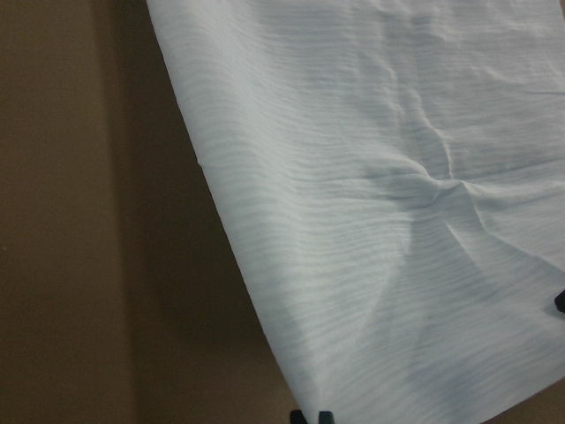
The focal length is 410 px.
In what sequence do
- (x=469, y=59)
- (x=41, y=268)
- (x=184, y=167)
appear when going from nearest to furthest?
(x=41, y=268)
(x=184, y=167)
(x=469, y=59)

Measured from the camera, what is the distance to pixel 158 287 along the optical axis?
230mm

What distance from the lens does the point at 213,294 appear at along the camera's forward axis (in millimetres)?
238

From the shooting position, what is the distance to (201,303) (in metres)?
0.235

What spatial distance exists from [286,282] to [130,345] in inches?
4.10

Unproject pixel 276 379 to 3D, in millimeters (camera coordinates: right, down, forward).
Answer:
(-4, 96, 240)

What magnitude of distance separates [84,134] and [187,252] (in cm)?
8.9

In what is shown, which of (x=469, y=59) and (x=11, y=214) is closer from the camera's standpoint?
(x=11, y=214)

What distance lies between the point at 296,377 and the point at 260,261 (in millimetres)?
49

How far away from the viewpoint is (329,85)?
10.98 inches

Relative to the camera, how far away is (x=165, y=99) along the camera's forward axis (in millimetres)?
250

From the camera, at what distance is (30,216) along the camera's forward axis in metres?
0.219

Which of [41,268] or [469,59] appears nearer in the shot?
[41,268]

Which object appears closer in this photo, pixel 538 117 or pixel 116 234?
pixel 116 234

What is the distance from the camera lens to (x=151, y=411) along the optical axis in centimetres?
21.8

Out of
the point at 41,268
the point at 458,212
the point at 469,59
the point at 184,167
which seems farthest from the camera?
the point at 469,59

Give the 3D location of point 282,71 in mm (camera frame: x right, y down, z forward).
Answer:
(-1, -94, 270)

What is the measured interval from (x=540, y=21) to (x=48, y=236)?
40.6 centimetres

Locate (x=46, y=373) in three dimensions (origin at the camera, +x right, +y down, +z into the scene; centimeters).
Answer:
(-12.0, 8.1, 20.8)

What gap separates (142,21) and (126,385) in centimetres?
21.4

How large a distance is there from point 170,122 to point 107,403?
159mm

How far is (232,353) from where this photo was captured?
0.771ft

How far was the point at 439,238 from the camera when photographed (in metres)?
0.276
